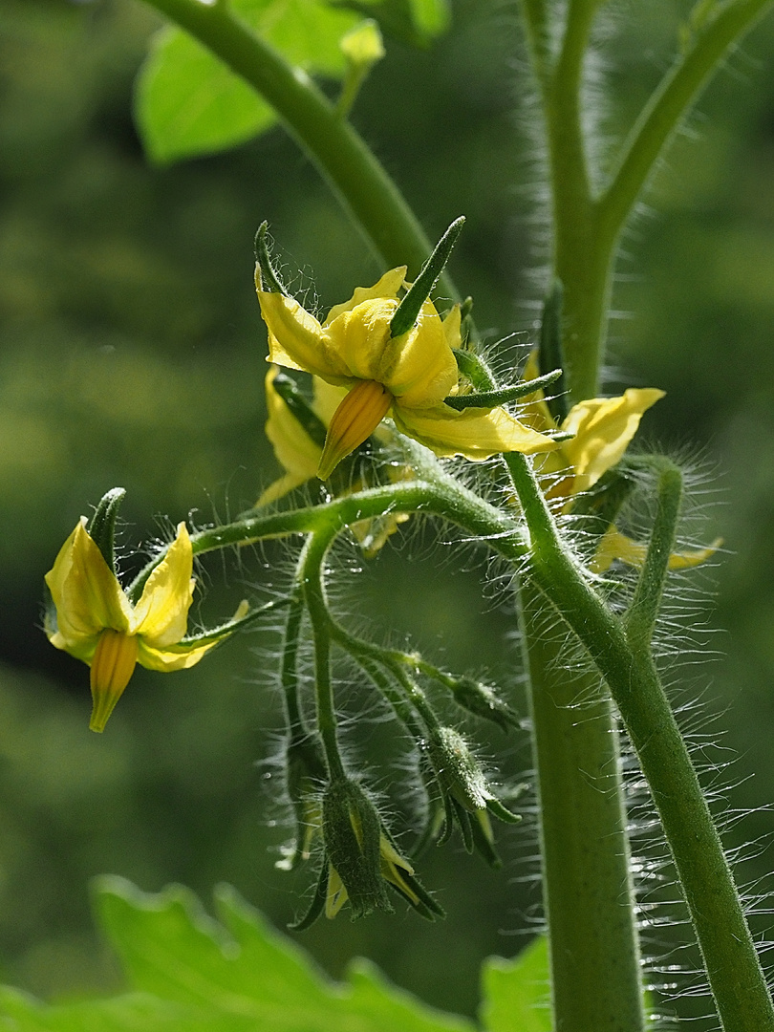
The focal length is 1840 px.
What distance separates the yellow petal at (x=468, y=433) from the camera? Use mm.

roughly 130 millimeters

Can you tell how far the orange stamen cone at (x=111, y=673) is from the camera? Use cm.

roughly 13.8 centimeters

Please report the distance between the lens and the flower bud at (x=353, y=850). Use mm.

roughly 142 millimeters

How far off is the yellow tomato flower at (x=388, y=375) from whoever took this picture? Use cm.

roughly 13.0 centimeters

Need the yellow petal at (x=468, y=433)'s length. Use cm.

roughly 1.2 centimeters

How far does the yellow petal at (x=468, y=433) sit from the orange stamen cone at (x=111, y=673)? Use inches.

roughly 1.3 inches

